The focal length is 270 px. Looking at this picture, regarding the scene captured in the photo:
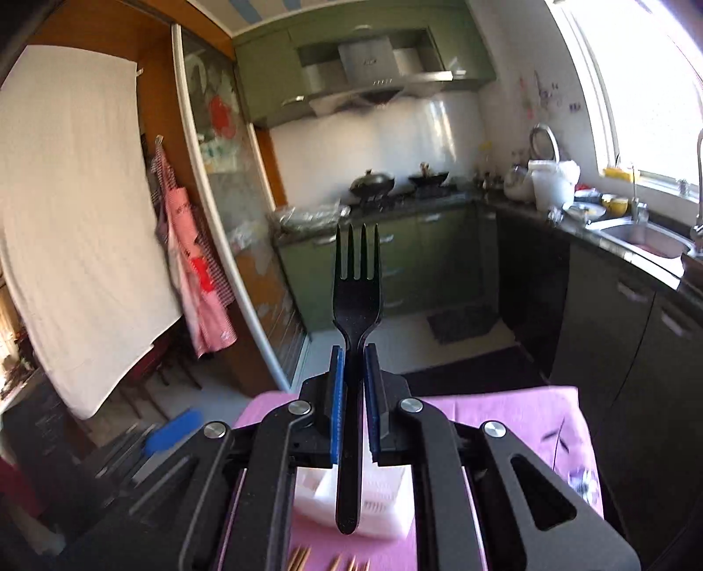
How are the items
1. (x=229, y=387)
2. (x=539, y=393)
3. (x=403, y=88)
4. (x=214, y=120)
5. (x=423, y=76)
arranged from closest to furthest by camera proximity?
(x=539, y=393)
(x=214, y=120)
(x=423, y=76)
(x=403, y=88)
(x=229, y=387)

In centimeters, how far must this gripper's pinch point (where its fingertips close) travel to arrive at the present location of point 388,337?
171.6

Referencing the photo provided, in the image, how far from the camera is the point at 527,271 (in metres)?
1.059

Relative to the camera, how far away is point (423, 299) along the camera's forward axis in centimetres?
180.0

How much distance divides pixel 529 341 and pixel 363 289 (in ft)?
4.554

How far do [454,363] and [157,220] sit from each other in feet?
5.627

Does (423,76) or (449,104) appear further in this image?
(449,104)

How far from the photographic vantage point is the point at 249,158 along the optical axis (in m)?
1.508

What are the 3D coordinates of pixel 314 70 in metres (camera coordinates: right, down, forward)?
(-0.270, -1.707, 1.576)

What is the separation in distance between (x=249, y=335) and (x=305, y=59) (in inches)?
75.35

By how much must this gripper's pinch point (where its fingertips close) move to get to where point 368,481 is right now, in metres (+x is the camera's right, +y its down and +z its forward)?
(0.013, 0.109, 0.038)

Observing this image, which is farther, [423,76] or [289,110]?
[289,110]

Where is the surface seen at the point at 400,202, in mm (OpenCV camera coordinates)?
(330, -566, 1677)

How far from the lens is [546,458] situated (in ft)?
0.763

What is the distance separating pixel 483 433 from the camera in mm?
65

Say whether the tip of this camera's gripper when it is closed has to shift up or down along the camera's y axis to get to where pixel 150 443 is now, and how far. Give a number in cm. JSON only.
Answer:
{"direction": "down", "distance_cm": 8.4}

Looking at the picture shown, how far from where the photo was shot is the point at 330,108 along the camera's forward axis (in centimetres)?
159.5

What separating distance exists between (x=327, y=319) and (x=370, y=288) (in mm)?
1789

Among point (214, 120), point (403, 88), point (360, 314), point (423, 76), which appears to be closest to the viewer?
point (360, 314)

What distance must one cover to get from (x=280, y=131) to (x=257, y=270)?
4.009 ft

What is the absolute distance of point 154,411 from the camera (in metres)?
1.496

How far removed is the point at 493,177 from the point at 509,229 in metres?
0.743

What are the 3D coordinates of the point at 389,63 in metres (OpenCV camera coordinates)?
(0.269, -1.524, 1.338)

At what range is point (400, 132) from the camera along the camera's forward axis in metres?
1.813

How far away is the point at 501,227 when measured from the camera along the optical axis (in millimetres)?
1219

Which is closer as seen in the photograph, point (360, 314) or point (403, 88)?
point (360, 314)

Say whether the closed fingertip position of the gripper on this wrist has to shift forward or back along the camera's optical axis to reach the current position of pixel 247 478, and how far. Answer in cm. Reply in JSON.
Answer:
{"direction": "back", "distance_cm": 7.8}
